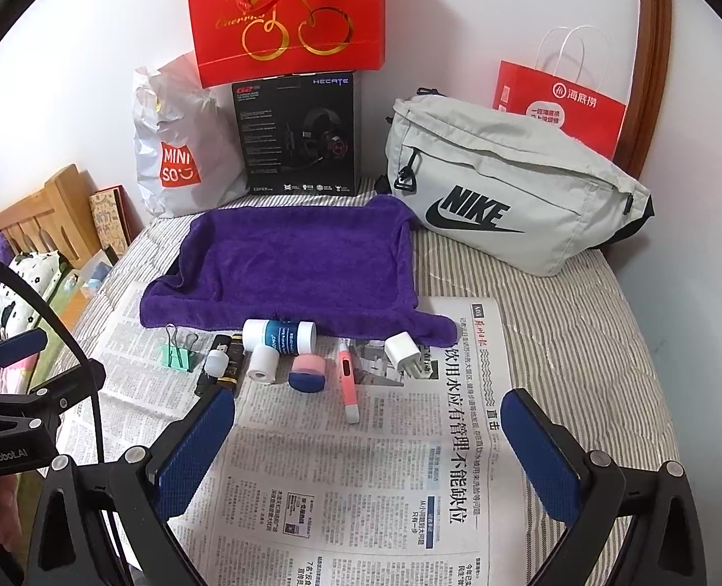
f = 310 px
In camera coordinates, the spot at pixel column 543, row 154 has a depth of 33.4 cm.
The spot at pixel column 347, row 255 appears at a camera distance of 43.8 cm.
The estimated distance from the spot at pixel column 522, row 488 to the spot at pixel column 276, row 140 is 60.3 cm.
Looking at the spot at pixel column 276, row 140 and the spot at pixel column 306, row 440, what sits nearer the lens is the spot at pixel column 306, row 440.
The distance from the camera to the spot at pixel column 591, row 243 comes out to 35.6 cm.
